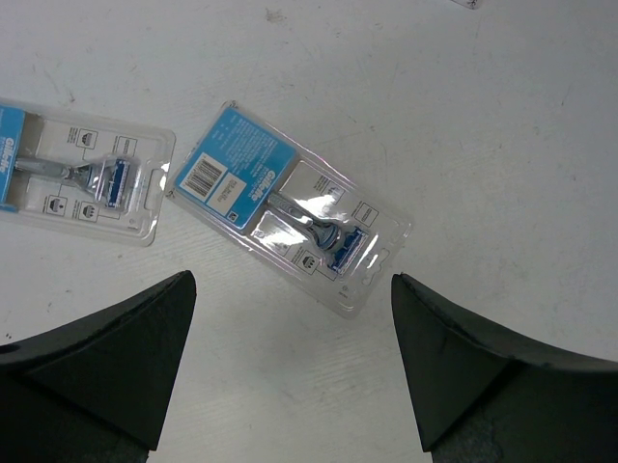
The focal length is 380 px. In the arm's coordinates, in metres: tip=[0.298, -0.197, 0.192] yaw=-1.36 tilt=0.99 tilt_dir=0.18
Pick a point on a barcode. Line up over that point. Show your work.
Barcode: pixel (203, 177)
Spot straight below the gripper: (296, 277)
Gap right in the picture ≈ -0.075 m
Gap up in the picture ≈ 0.079 m
Picture right, in the arm's axes = (cos(yaw), sin(yaw)) = (cos(-1.36), sin(-1.36)) = (0.209, -0.978)
Picture up, in the arm's axes = (-sin(yaw), cos(yaw)) = (0.978, 0.209)
Move = gap right × picture right + gap up × picture up = -0.075 × (0.209, -0.978) + 0.079 × (0.978, 0.209) = (0.062, 0.090) m
Target = tip + move = (0.298, -0.197) + (0.062, 0.090) = (0.360, -0.107) m
Length of the move = √(0.062² + 0.090²) = 0.109 m
Already lined up (within 0.02 m)? 0.109 ≥ 0.02, so no
